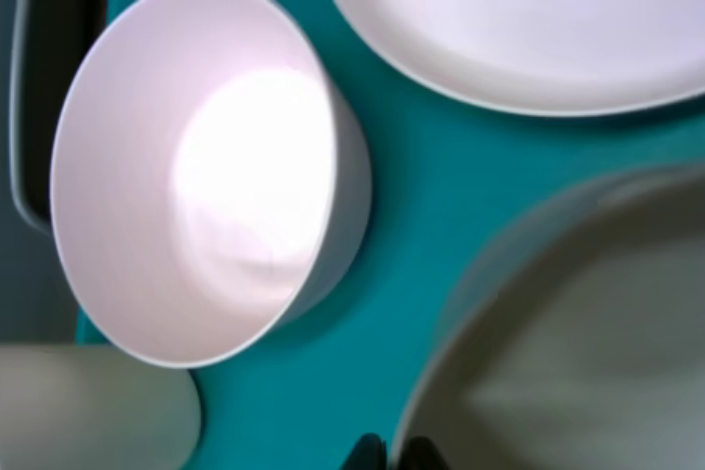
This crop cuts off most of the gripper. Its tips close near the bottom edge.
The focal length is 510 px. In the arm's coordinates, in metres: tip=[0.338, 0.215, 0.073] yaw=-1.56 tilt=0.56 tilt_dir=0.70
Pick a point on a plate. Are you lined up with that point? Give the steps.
Plate: at (531, 56)
Going straight down, the gripper lands at: (483, 382)
Error right in the image ~ 0.016 m
Error up in the image ~ 0.104 m
Image right, in the arm's axes = (cos(yaw), sin(yaw)) = (cos(-1.56), sin(-1.56)) = (0.011, -1.000)
Image up, in the arm's axes = (-sin(yaw), cos(yaw)) = (1.000, 0.011)
Move = error right * image right + error up * image up = 0.016 * (0.011, -1.000) + 0.104 * (1.000, 0.011) = (0.104, -0.015) m
Goal = tip + move = (0.338, 0.215) + (0.104, -0.015) = (0.442, 0.200) m
Distance to move = sqrt(0.104**2 + (-0.015)**2) = 0.105 m
Lined up (within 0.02 m)? 0.105 >= 0.02, so no
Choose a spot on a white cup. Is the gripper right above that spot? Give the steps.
White cup: at (47, 428)
Going straight down, the gripper lands at: (483, 382)
Error right in the image ~ -0.112 m
Error up in the image ~ -0.009 m
Image right, in the arm's axes = (cos(yaw), sin(yaw)) = (cos(-1.56), sin(-1.56)) = (0.011, -1.000)
Image up, in the arm's axes = (-sin(yaw), cos(yaw)) = (1.000, 0.011)
Move = error right * image right + error up * image up = -0.112 * (0.011, -1.000) + (-0.009) * (1.000, 0.011) = (-0.010, 0.112) m
Goal = tip + move = (0.338, 0.215) + (-0.010, 0.112) = (0.328, 0.327) m
Distance to move = sqrt((-0.010)**2 + 0.112**2) = 0.112 m
Lined up (within 0.02 m)? 0.112 >= 0.02, so no
